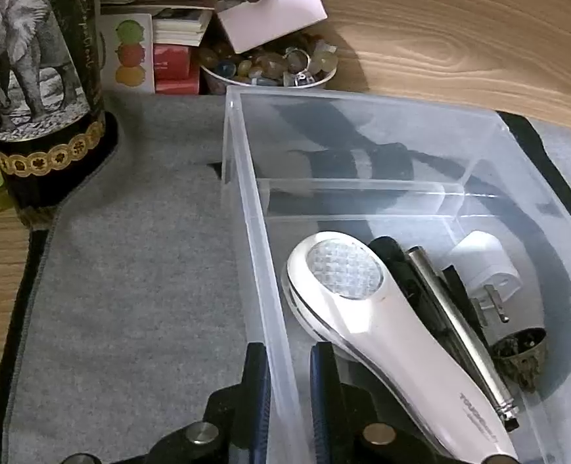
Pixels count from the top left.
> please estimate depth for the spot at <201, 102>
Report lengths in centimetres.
~24.8 cm
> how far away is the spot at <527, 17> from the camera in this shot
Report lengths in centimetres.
~33.0 cm
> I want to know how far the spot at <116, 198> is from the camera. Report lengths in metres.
~0.212 m
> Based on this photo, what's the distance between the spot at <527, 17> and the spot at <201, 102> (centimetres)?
~35.5 cm
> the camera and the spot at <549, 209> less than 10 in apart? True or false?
True
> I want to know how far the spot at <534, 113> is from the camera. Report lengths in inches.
~16.7 in
